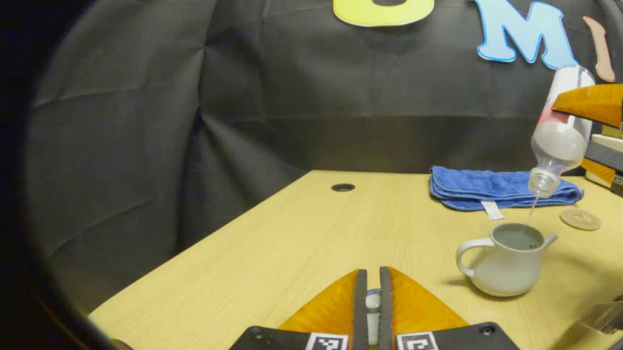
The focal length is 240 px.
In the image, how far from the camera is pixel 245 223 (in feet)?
1.35

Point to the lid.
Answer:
(374, 300)

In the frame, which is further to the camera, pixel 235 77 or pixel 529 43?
pixel 235 77

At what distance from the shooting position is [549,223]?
236 millimetres

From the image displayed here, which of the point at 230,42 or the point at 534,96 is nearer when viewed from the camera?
the point at 534,96

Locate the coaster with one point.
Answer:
(580, 219)

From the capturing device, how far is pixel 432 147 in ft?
1.93

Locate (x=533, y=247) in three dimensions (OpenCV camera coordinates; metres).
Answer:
(0.209, 0.087, 0.140)

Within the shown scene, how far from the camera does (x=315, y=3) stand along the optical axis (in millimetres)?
552

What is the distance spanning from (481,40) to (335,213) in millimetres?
670

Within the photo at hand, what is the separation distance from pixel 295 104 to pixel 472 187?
55.0 centimetres

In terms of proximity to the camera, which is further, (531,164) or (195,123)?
(195,123)

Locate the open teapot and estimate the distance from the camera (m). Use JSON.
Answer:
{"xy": [507, 258], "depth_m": 0.143}

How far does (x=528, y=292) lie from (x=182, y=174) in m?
0.95

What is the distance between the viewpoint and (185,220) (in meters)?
0.81

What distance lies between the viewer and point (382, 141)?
0.64m

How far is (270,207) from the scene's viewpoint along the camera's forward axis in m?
0.48

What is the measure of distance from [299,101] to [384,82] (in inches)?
10.06

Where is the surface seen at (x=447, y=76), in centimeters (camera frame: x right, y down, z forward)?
(35.4, -31.2, 50.2)

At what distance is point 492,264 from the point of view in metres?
0.16

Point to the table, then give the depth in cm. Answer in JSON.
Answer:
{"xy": [283, 249], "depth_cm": 31.7}
